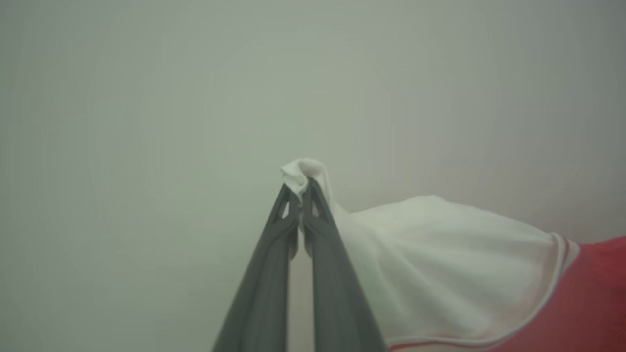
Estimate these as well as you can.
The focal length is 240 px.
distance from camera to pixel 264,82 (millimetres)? 196 millimetres
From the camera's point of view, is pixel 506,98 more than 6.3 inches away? yes
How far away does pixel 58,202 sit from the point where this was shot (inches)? 7.8 inches
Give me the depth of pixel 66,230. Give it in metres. 0.203 metres
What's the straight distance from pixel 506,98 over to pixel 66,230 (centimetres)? 41.0 centimetres
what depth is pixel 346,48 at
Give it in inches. 7.9 inches
